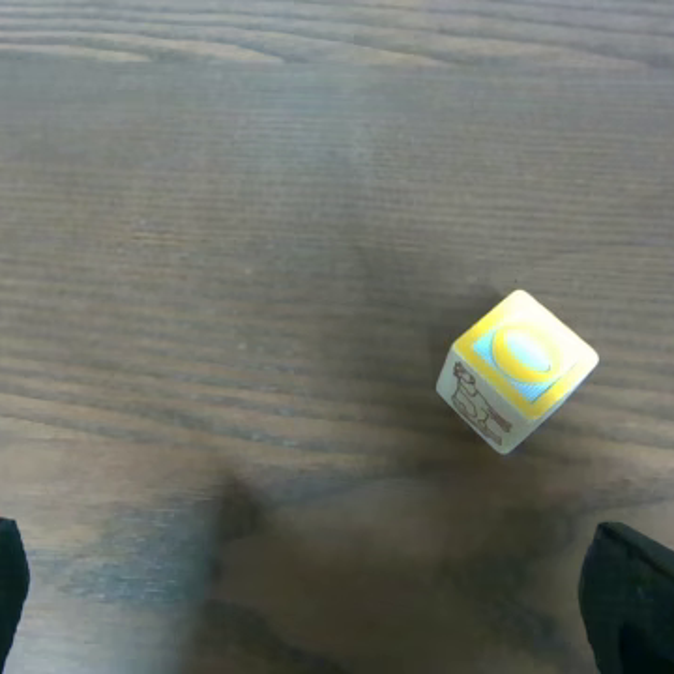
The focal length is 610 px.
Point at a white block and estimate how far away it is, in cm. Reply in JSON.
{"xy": [521, 362], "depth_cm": 16.4}
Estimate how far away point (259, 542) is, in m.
0.176
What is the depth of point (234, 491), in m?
0.183
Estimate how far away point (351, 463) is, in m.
0.186
